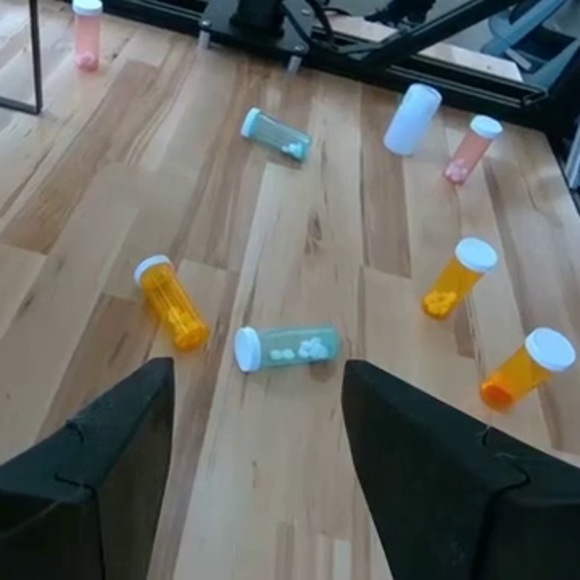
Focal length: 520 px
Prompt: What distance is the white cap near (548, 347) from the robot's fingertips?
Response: About 27.0 cm.

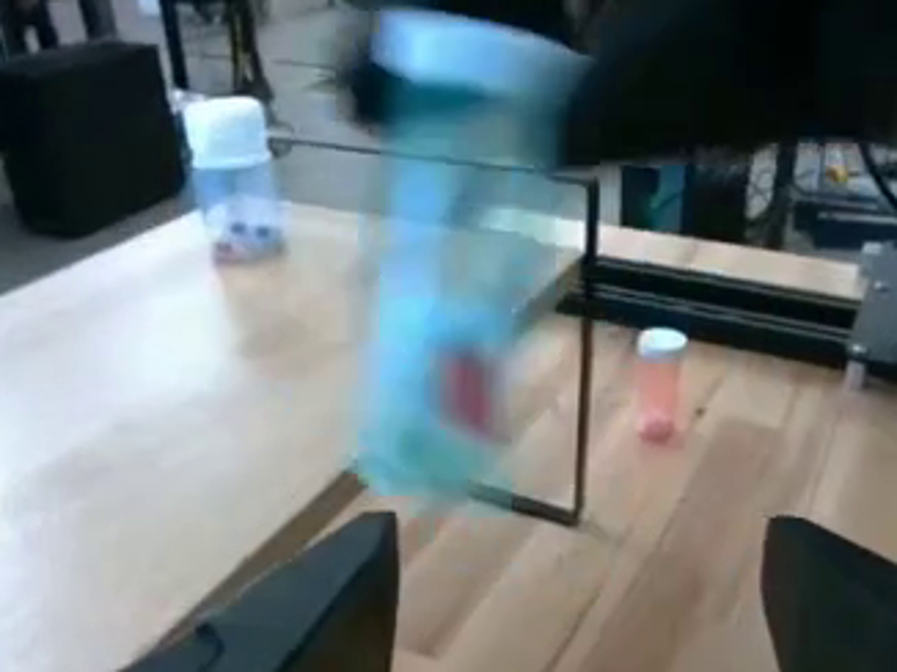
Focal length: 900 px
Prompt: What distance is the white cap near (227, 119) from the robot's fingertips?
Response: About 32.1 cm.

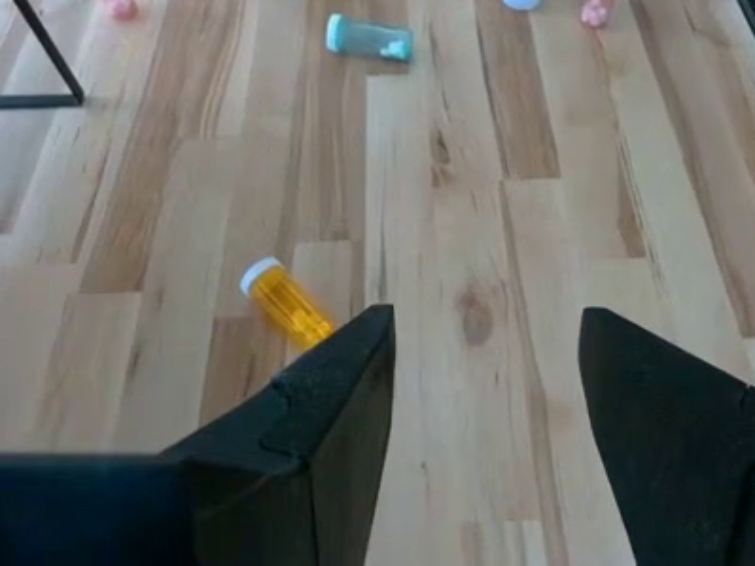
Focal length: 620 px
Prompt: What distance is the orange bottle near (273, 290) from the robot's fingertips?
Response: About 25.6 cm.

